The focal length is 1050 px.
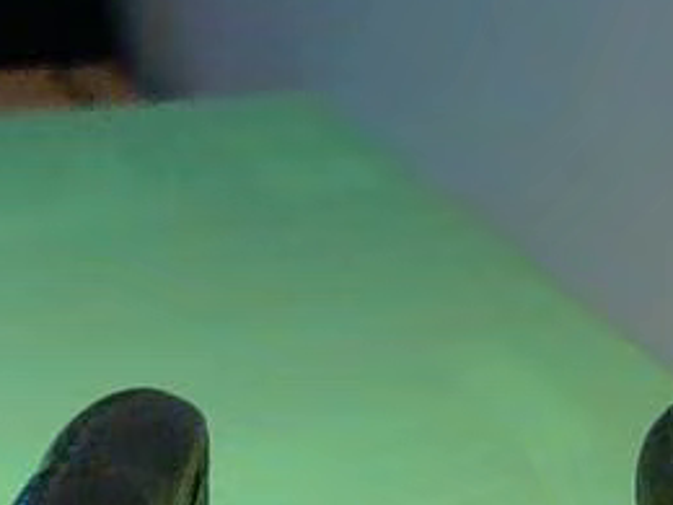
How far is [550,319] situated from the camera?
0.51 meters

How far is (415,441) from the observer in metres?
0.42

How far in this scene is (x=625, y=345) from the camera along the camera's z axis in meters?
0.50

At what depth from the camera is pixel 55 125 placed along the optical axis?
0.73 m

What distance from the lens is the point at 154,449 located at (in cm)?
8.4
